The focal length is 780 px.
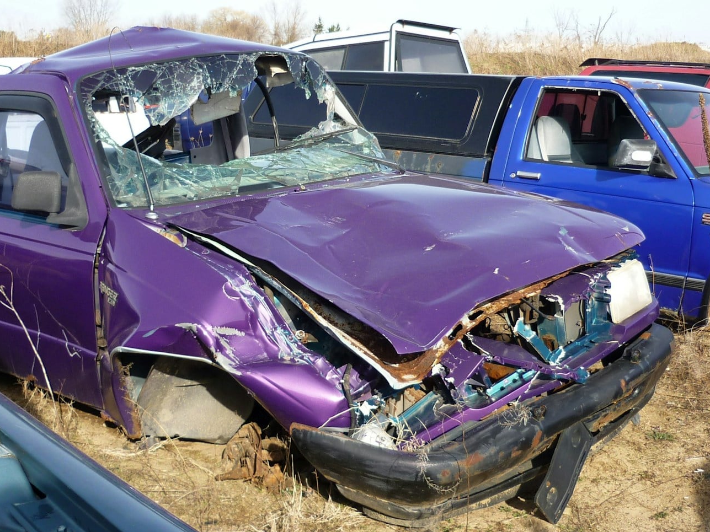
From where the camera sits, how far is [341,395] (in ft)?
9.24

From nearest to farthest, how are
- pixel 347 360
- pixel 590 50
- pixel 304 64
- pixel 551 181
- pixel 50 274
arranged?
pixel 347 360 → pixel 50 274 → pixel 304 64 → pixel 551 181 → pixel 590 50

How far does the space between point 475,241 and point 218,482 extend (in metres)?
1.56

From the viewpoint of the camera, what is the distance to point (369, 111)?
636cm

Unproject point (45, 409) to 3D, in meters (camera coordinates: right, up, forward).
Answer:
(-1.56, -0.72, 3.98)

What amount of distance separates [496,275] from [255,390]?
3.28 feet

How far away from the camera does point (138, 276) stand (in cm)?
314

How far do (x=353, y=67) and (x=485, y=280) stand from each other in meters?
8.52

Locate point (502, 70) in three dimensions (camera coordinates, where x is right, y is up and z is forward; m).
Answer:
(4.61, 6.10, 23.89)

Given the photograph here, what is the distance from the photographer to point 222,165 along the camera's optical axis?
3.92 metres

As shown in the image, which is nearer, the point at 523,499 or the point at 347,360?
the point at 347,360

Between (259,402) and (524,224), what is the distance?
4.57ft

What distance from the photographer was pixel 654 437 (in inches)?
165

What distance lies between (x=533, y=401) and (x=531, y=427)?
0.68 ft

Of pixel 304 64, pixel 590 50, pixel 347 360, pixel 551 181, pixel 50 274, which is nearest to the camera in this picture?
pixel 347 360

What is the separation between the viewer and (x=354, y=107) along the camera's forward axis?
6.39 m

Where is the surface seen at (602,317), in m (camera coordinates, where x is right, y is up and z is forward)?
(1.16, -0.24, 3.66)

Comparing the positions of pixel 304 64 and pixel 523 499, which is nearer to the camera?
pixel 523 499

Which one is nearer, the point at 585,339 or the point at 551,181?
the point at 585,339

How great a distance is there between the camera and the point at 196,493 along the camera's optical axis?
3.43m

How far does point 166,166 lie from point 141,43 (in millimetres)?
965

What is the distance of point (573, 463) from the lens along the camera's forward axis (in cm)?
321

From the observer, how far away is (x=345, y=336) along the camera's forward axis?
275 centimetres
